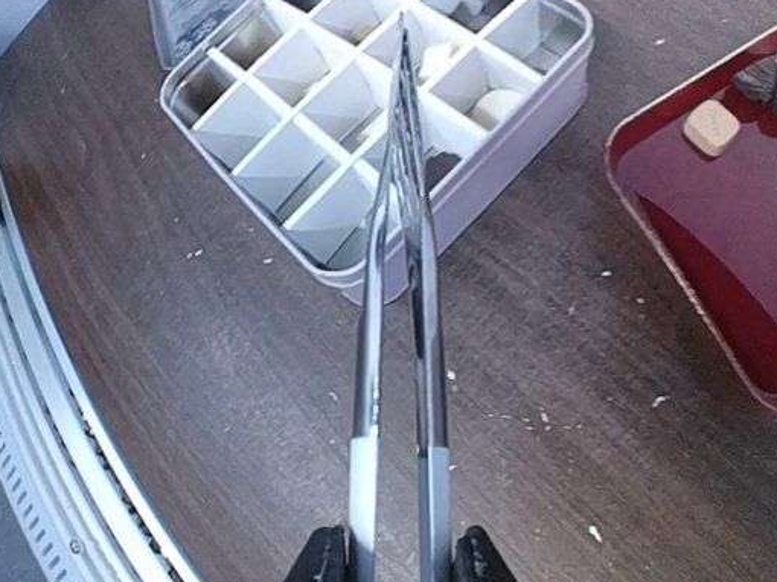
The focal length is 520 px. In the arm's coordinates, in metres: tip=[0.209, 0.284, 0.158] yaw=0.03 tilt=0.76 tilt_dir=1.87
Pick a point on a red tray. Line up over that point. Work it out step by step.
Red tray: at (771, 275)
Where the gripper would land: (399, 548)
Gap right in the image ≈ 0.159 m
Gap up in the image ≈ 0.084 m
Image right, in the arm's axes = (cos(yaw), sin(yaw)) = (cos(0.03), sin(0.03)) = (1.000, 0.030)
Image up, in the arm's axes = (-sin(yaw), cos(yaw)) = (-0.030, 1.000)
Move = gap right × image right + gap up × image up = 0.159 × (1.000, 0.030) + 0.084 × (-0.030, 1.000) = (0.156, 0.089) m
Target = tip + move = (0.209, 0.284) + (0.156, 0.089) = (0.365, 0.373) m
Length of the move = √(0.156² + 0.089²) = 0.180 m
Lined up before the move (within 0.02 m)? 0.180 ≥ 0.02, so no
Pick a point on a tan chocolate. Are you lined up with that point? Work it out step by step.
Tan chocolate: at (710, 127)
Where the gripper would land: (399, 548)
Gap right in the image ≈ 0.139 m
Gap up in the image ≈ 0.164 m
Image right, in the arm's axes = (cos(yaw), sin(yaw)) = (cos(0.03), sin(0.03)) = (1.000, 0.030)
Image up, in the arm's axes = (-sin(yaw), cos(yaw)) = (-0.030, 1.000)
Move = gap right × image right + gap up × image up = 0.139 × (1.000, 0.030) + 0.164 × (-0.030, 1.000) = (0.134, 0.168) m
Target = tip + move = (0.209, 0.284) + (0.134, 0.168) = (0.343, 0.452) m
Length of the move = √(0.134² + 0.168²) = 0.215 m
Lined up (within 0.02 m)? 0.215 ≥ 0.02, so no
